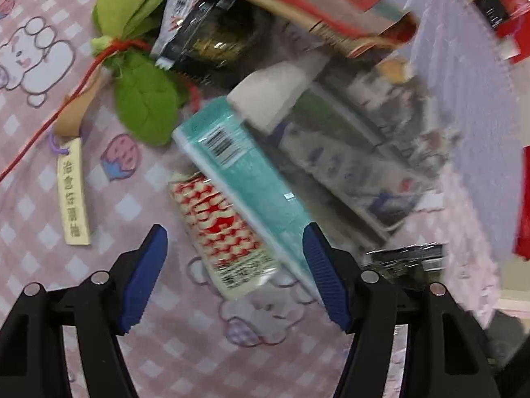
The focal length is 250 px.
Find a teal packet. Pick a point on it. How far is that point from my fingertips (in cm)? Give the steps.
Where the fingertips would meet: at (234, 229), depth ~ 13.1 cm
Teal packet: at (214, 137), depth ~ 12.1 cm
Forward = object depth - fingertip depth = 12.1 - 13.1 = -1.0 cm
Right of the fingertips ~ -1.0 cm
Down from the fingertips ~ -4.8 cm
Total distance = sqrt(forward**2 + right**2 + down**2) = sqrt((-1.0)**2 + (-1.0)**2 + (-4.8)**2) = 5.0 cm
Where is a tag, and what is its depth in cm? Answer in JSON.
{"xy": [69, 165], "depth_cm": 11.7}
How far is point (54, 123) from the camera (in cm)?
12.0
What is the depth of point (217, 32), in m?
0.130
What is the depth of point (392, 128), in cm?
11.6
